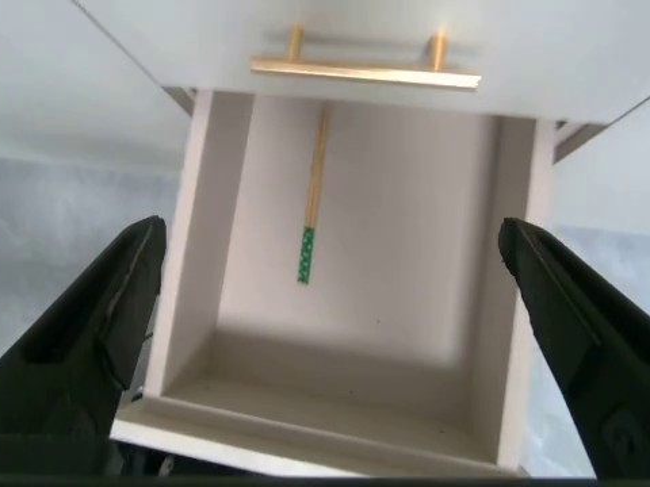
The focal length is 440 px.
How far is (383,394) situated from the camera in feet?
1.766

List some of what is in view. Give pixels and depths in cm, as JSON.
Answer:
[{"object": "open drawer", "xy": [415, 325], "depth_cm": 54.2}]

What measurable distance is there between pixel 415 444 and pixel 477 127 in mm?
363

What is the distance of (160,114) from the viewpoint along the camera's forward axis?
512 mm

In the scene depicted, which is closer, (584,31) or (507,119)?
(584,31)

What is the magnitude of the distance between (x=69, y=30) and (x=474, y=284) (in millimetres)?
480

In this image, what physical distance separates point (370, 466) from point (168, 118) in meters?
0.434

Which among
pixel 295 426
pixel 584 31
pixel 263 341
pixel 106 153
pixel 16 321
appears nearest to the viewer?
pixel 584 31

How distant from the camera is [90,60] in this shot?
0.386m

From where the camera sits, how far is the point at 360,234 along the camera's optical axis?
55.6cm

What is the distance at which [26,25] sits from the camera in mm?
333

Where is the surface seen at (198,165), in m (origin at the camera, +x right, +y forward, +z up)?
(-0.128, 0.442, 0.079)

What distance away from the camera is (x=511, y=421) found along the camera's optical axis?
15.87 inches

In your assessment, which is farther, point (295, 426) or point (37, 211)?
point (37, 211)

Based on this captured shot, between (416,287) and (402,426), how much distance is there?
161 millimetres

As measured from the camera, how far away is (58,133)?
660 millimetres

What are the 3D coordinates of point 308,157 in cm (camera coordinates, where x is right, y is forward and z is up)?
(-2.2, 56.7, 11.0)

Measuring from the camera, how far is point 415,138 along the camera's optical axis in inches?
21.69
